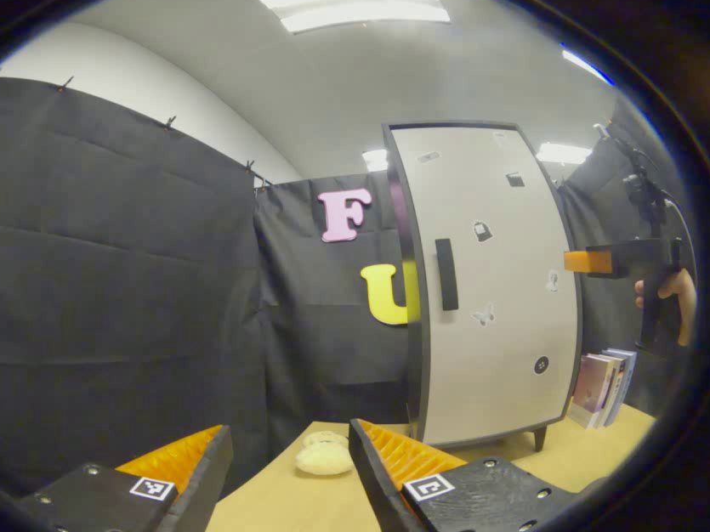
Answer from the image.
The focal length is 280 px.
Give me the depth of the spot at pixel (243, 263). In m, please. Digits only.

1.34

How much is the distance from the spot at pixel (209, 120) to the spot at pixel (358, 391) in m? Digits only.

2.73

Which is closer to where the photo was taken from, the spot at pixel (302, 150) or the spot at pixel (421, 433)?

spot at pixel (421, 433)

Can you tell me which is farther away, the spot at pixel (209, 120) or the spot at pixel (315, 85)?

spot at pixel (315, 85)

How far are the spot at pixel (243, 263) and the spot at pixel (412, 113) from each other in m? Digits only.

2.91

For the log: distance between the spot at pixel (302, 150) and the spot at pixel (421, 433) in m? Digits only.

3.98

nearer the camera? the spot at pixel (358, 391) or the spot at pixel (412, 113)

spot at pixel (358, 391)

